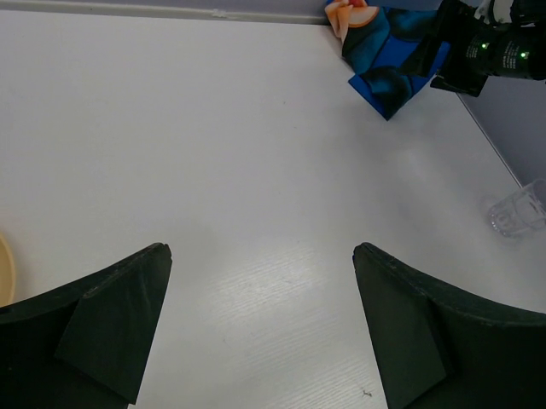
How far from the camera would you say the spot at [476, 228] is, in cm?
57.5
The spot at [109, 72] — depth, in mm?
459
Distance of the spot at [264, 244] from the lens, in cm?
42.3
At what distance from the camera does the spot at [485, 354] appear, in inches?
2.3
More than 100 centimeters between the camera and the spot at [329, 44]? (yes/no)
no
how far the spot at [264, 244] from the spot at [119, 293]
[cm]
32.4
